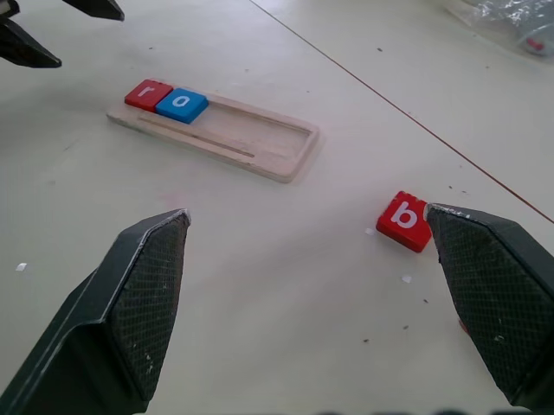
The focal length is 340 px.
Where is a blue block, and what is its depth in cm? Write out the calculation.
Pixel: (182, 105)
Endpoints: (163, 99), (202, 111)
Apparent size = sqrt((202 - 163)^2 + (111 - 99)^2) = 41 px
True size ≈ 3.3 cm
Distance from the camera = focal length * true size / apparent size = 340 * 3.3 / 41 = 27.4 cm
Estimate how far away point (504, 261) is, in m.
0.068
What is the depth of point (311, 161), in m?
0.226
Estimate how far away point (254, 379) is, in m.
0.145
